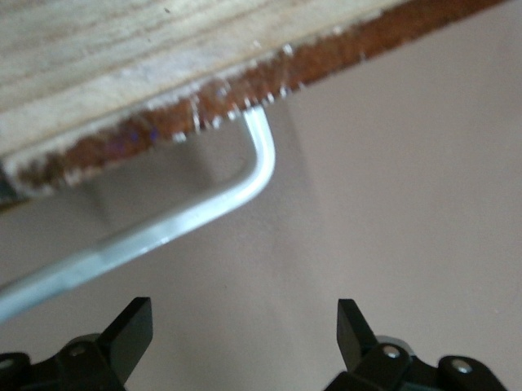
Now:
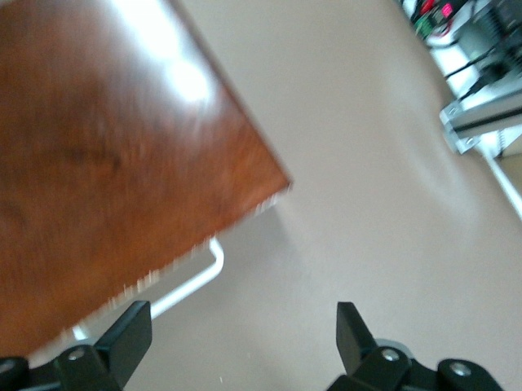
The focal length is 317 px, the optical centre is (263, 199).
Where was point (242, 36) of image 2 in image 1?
out of view
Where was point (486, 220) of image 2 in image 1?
out of view
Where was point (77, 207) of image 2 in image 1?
out of view
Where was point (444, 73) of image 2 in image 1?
out of view
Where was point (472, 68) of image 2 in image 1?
out of view
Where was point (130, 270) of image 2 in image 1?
out of view
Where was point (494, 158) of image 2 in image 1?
out of view
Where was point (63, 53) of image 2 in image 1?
out of view
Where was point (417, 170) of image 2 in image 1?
out of view
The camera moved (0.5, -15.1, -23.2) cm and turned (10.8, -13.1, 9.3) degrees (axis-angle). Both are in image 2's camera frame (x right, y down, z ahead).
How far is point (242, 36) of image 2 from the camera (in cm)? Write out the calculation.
In image 1: out of view, so can't triangulate
Depth ≈ 48.3 cm
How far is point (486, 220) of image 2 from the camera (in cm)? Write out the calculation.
In image 1: out of view, so can't triangulate
Depth ≈ 52.7 cm
